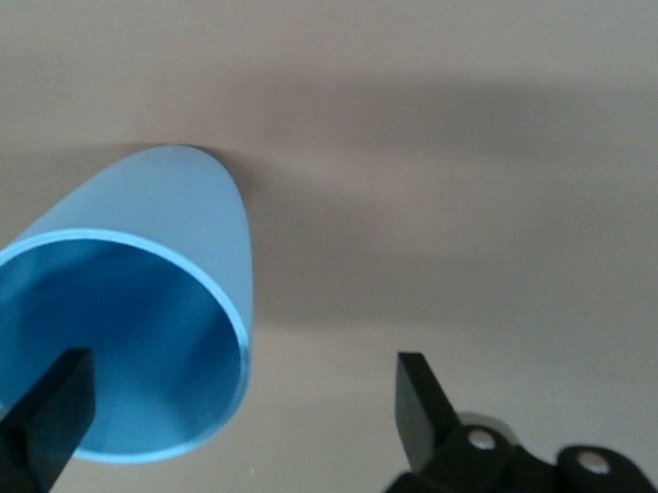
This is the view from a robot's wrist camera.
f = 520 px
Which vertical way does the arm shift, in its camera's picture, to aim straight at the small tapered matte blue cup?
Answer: up
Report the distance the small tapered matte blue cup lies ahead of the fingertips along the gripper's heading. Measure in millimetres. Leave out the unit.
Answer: 57
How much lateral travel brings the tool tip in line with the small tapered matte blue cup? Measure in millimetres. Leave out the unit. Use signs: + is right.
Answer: -52
